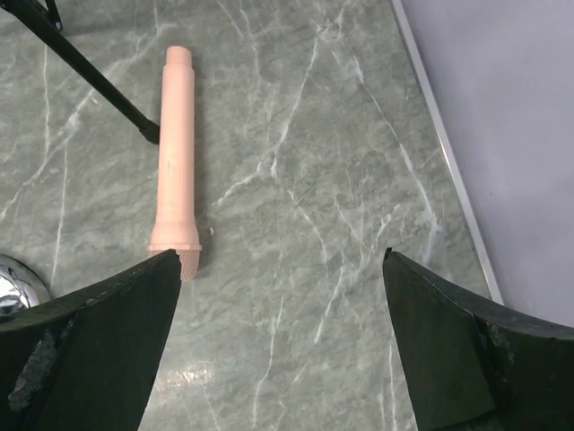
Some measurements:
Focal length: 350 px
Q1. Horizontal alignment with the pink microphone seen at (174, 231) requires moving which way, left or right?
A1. Left.

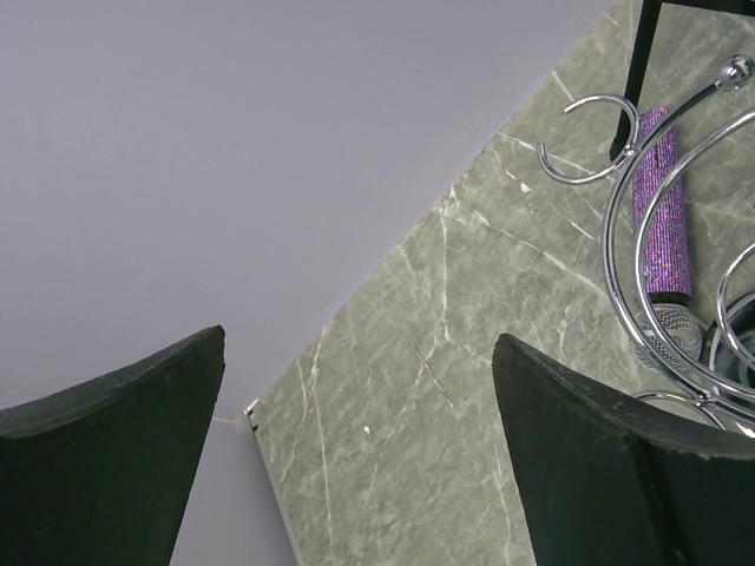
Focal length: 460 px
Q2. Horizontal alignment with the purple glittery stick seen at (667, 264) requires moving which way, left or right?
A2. Right.

